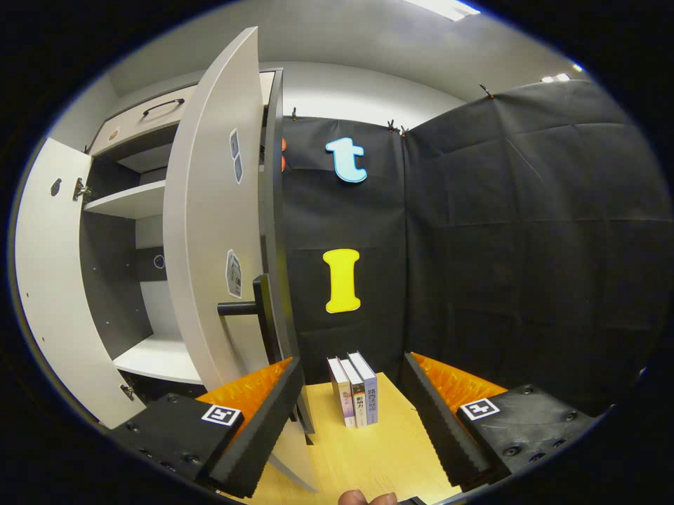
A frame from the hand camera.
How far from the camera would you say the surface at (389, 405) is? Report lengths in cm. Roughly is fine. roughly 55 centimeters
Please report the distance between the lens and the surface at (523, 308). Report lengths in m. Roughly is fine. roughly 0.54 meters
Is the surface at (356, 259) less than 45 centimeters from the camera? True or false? false
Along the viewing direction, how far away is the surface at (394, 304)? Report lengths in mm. roughly 1091 millimeters
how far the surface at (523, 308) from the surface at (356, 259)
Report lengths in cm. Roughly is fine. roughly 75 centimeters
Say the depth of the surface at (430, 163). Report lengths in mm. roughly 959 millimeters
